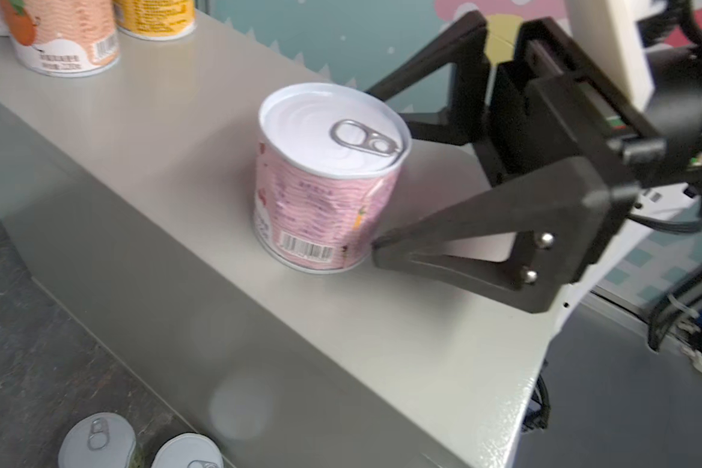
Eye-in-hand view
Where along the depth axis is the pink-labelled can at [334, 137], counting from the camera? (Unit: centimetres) Seen from the camera, the pink-labelled can at [334, 137] lies at a depth of 19.4 cm.
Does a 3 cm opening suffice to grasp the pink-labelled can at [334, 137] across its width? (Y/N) N
